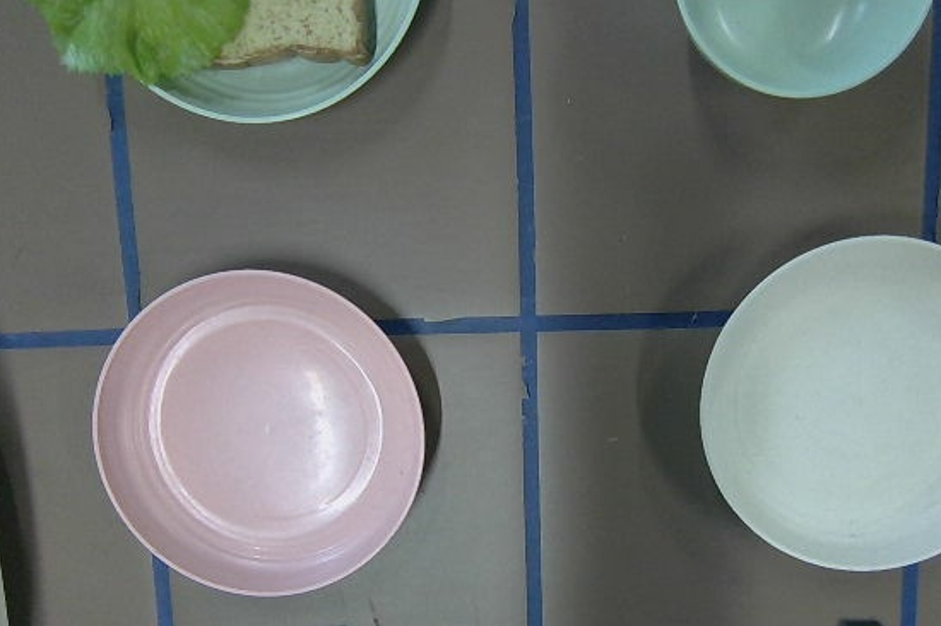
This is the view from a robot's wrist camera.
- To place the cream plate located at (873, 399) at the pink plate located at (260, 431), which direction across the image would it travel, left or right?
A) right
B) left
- B) left
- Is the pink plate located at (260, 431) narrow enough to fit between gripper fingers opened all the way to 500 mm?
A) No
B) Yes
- B) Yes
